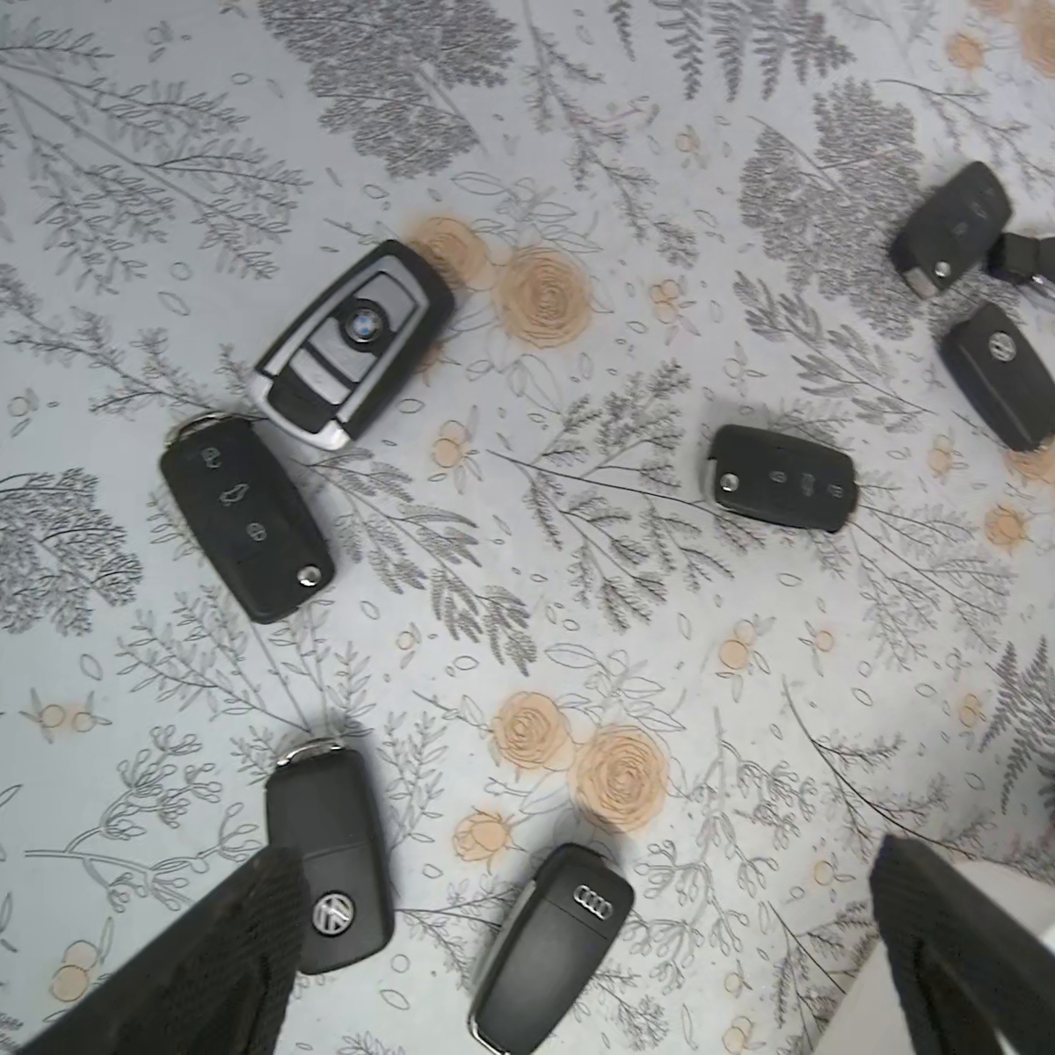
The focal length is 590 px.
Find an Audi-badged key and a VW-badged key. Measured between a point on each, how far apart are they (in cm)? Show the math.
Audi-badged key: at (553, 950), depth ≈ 20.4 cm
VW-badged key: at (327, 877), depth ≈ 19.4 cm
Difference in the image plane ≈ 7.9 cm
Depth difference = 20.4 - 19.4 = 1.0 cm
Straight-line distance = √(difference in the image plane² + depth difference²) = √(7.9² + 1.0²) = 8.0 cm
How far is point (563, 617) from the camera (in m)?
0.233
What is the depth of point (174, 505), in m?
0.208
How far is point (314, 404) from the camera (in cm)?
20.7
